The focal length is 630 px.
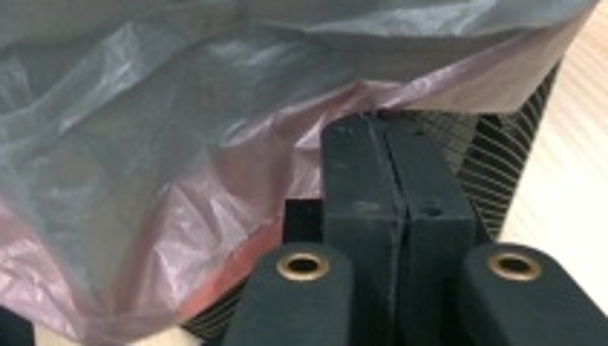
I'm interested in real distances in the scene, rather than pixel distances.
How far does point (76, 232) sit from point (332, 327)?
0.090 metres

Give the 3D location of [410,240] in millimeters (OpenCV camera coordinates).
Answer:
(14, 9, 82)

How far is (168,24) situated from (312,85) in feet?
0.101

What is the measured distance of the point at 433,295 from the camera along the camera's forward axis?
0.084 m

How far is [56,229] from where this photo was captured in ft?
0.444

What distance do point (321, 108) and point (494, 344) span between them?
0.070m

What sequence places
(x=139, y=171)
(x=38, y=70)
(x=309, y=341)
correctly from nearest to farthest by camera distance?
(x=309, y=341)
(x=38, y=70)
(x=139, y=171)

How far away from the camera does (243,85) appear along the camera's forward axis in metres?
0.118

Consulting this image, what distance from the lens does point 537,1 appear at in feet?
0.344

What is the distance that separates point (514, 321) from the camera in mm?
64

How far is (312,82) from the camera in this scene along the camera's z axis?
121mm

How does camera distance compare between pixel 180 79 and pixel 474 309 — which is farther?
pixel 180 79

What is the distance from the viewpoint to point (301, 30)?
110mm

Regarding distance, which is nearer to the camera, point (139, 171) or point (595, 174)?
point (139, 171)

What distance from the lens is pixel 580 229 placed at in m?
0.279

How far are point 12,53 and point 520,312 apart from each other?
86mm

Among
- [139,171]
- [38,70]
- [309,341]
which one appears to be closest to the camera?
[309,341]

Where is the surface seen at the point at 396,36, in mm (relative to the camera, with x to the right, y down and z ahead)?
(16, -24, 108)

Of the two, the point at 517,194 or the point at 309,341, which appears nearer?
the point at 309,341

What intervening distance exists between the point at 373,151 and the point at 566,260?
0.202 meters

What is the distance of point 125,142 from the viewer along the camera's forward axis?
0.405ft

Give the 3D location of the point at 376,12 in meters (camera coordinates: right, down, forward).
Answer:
(0.013, -0.028, 0.109)

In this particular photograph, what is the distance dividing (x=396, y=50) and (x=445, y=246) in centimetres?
4.4
